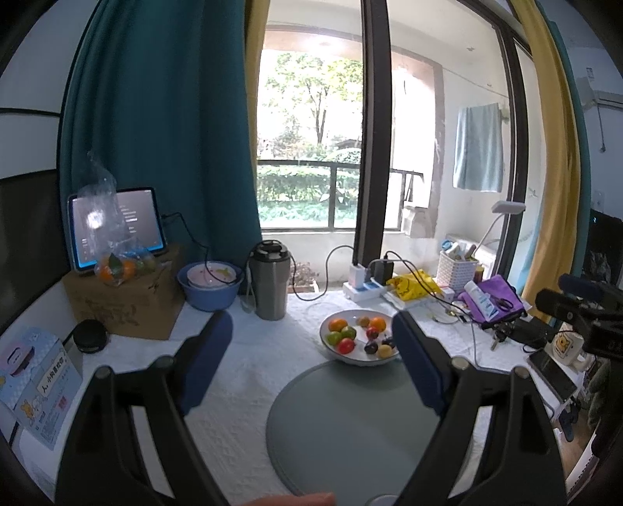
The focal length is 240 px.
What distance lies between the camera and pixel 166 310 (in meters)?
0.412

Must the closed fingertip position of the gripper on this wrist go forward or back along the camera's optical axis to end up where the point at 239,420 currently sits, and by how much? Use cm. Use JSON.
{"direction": "forward", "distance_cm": 14.0}

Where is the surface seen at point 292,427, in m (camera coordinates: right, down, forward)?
(-0.023, 0.250, 0.269)

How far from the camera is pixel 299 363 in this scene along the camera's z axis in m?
0.405

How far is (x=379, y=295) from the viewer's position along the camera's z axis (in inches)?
25.28

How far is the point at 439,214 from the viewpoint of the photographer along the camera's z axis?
2.144 m

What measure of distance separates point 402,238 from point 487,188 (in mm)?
1017

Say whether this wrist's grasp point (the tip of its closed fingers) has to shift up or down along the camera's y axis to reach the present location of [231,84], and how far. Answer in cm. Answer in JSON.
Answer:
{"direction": "up", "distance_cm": 36.5}

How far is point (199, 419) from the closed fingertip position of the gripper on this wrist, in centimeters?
29.3

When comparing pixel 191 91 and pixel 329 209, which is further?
pixel 329 209

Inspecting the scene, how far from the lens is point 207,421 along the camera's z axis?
0.846 ft

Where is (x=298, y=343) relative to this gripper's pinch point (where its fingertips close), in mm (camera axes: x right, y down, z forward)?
(-21, 152, 329)

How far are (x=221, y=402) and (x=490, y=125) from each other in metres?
2.072

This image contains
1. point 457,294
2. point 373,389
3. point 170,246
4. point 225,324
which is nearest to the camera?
point 225,324

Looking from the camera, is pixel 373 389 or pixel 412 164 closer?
pixel 373 389

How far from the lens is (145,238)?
18.52 inches

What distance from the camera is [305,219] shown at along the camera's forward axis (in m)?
2.224

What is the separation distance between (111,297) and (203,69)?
53.4cm

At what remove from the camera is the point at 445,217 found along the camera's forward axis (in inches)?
83.30

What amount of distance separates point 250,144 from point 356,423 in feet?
1.765

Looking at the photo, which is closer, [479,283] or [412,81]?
[479,283]

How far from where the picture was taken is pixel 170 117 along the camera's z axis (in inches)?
17.80

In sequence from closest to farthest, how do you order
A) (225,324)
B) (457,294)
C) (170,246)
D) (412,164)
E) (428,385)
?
(428,385), (225,324), (170,246), (457,294), (412,164)

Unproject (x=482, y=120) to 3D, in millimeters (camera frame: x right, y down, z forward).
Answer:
(1310, -988, 1241)

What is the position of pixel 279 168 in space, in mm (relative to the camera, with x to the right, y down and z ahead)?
(-256, -716, 1970)

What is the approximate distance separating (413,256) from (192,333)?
224.9 centimetres

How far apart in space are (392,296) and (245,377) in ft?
1.408
